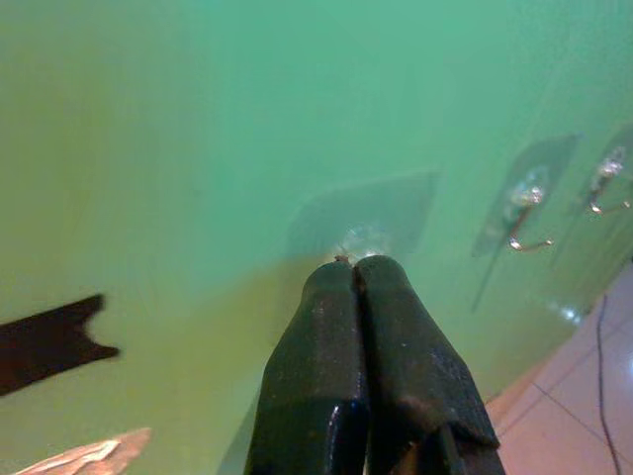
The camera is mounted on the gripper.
### Give me the depth of the point at (x=397, y=52).
Approx. 3.5 in.

### i need the depth for the point at (x=499, y=75)
Approx. 4.5 in.

### Given the point at (x=441, y=244) and the point at (x=106, y=345), return the one farther from the camera.
The point at (x=441, y=244).

### How far is the point at (x=585, y=41) from me, looking through this camera?
Approx. 5.2 in.

### Which has more distance from the camera: the point at (x=506, y=213) or the point at (x=326, y=343)?
The point at (x=506, y=213).

